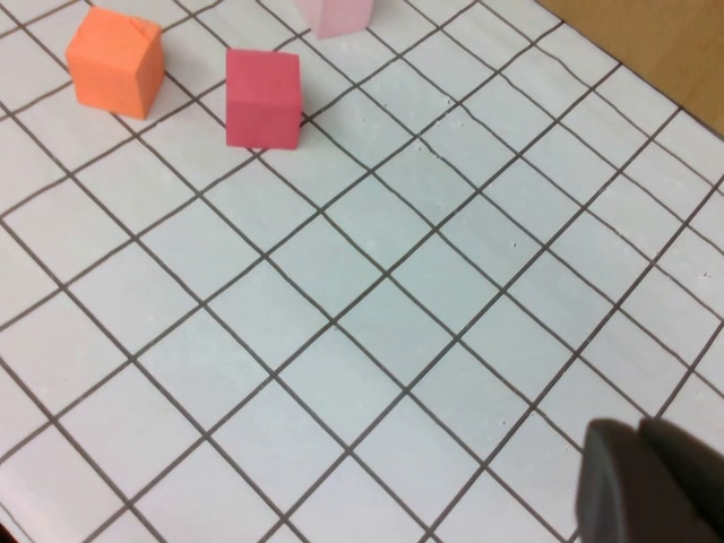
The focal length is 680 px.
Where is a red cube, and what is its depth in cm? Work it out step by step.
Location: (263, 79)
Opposite edges: (264, 52), (264, 148)
Apparent span = 148 - 52 = 96 px
Physical span ≈ 4.9 cm
Depth = focal length * physical span / apparent span = 680 * 4.9 / 96 = 34.7 cm
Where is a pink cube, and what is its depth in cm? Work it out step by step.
Location: (330, 17)
Opposite edges: (304, 19), (370, 19)
Apparent span = 370 - 304 = 66 px
Physical span ≈ 4.1 cm
Depth = focal length * physical span / apparent span = 680 * 4.1 / 66 = 42.2 cm
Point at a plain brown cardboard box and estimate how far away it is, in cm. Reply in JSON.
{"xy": [670, 40], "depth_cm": 42.2}
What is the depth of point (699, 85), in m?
0.429
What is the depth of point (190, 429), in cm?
29.9
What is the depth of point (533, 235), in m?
0.381
